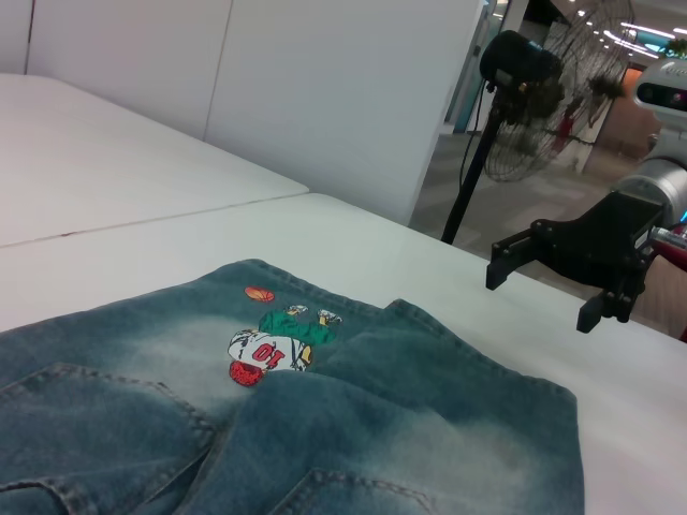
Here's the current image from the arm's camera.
Can you see the shorts?
Yes
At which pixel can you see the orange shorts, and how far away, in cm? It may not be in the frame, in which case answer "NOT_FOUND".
NOT_FOUND
